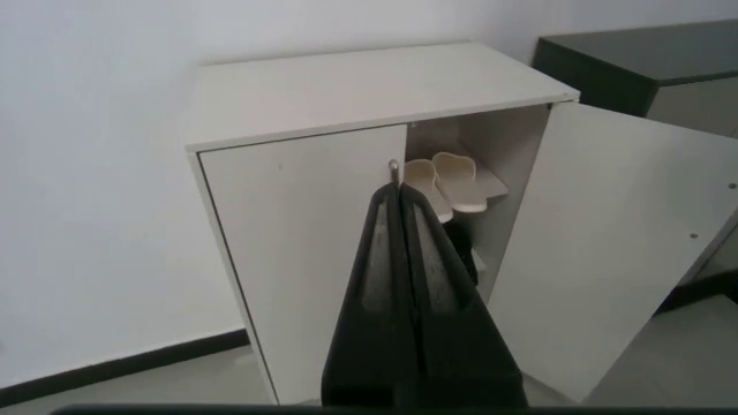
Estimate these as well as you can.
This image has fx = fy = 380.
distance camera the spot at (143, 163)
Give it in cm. 62.9 cm
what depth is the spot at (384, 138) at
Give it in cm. 42.9 cm
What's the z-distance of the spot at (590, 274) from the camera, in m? 0.590 m
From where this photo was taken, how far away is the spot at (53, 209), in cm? 63.0 cm
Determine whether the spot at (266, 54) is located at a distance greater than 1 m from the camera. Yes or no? no
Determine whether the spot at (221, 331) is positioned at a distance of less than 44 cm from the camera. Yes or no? no
